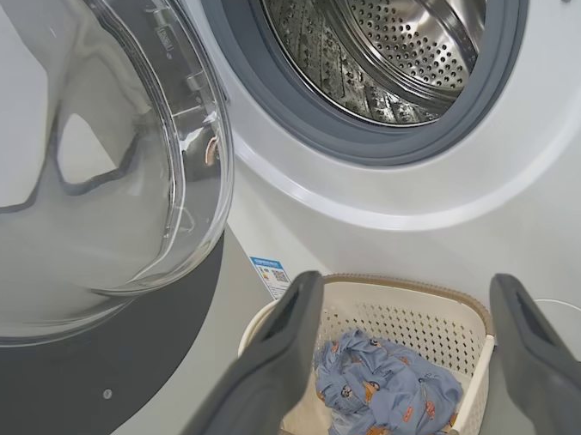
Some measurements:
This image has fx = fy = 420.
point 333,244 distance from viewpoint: 562 millimetres.
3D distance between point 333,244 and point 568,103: 338 millimetres.
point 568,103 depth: 292 millimetres.
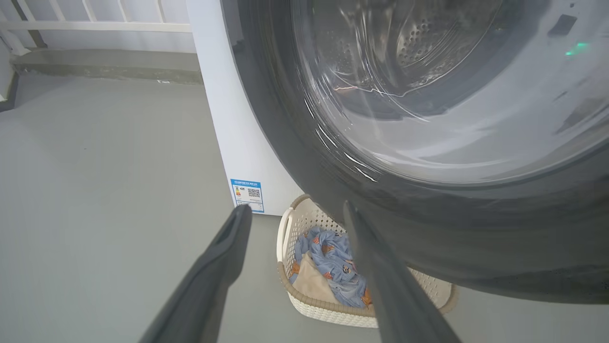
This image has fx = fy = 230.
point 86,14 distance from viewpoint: 1028 millimetres.
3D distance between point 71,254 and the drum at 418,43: 776 millimetres.
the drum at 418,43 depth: 335 millimetres.
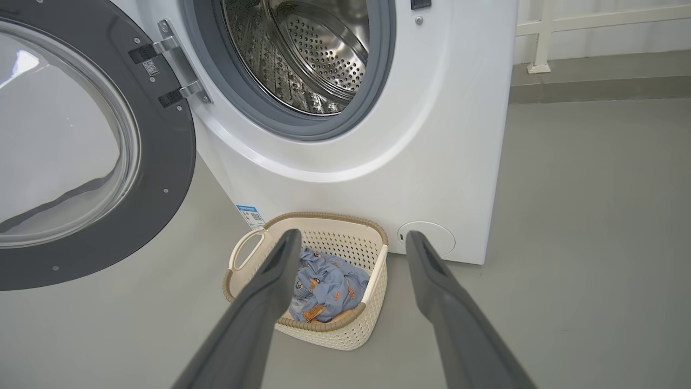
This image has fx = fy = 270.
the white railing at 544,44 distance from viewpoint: 848 millimetres.
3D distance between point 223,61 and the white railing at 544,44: 1000 millimetres.
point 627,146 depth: 635 millimetres.
